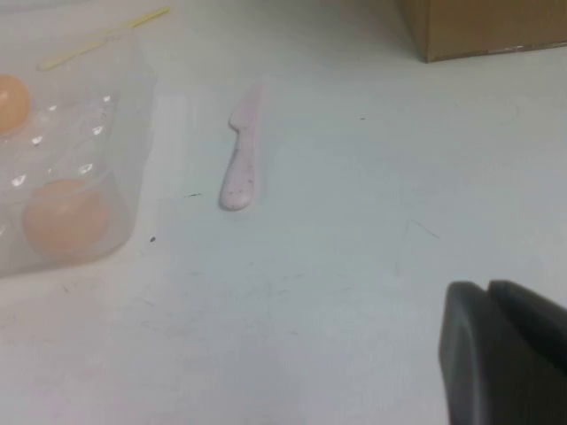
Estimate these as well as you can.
If you measured from the camera, would pixel 511,409 or pixel 332,321 be closer?
Answer: pixel 511,409
If you measured from the camera, would pixel 169,292 or pixel 193,370 be closer?
Answer: pixel 193,370
If you measured from the camera, would pixel 482,352 or pixel 356,373 be closer?
Answer: pixel 482,352
From the viewpoint of this shot, is pixel 252,236 under 70 centimetres away? Reply YES or NO.
Answer: YES
